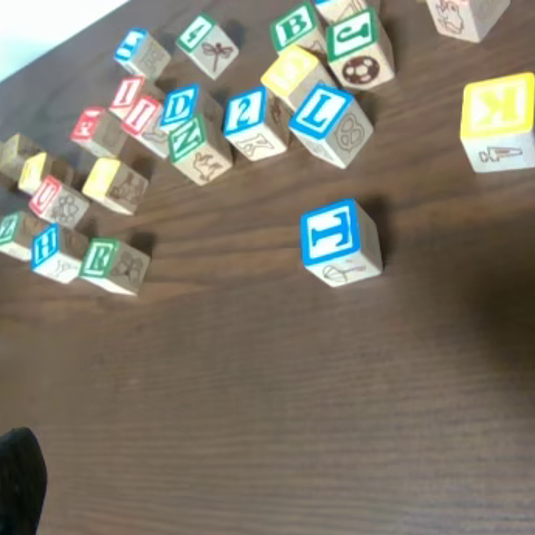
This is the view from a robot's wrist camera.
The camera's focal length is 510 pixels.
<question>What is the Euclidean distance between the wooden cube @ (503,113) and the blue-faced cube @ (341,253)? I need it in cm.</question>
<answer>9.2 centimetres</answer>
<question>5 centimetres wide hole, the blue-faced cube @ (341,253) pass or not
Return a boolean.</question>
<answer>true</answer>
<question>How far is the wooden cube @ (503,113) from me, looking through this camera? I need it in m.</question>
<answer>0.217 metres</answer>
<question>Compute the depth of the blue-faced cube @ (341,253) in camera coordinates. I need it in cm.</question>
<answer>23.5 centimetres</answer>
